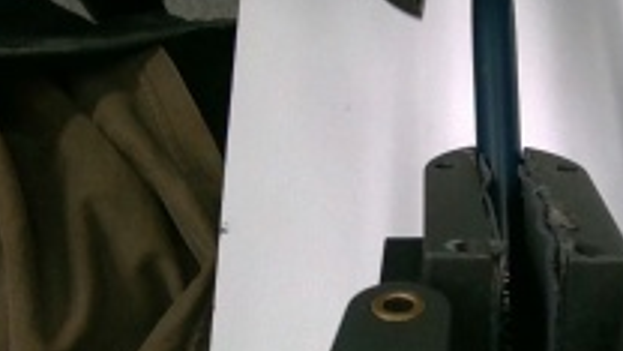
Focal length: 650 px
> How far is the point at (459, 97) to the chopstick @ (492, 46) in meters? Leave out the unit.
0.126
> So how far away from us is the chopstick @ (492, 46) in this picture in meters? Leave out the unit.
0.091
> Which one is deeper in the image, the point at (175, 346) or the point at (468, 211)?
point at (175, 346)
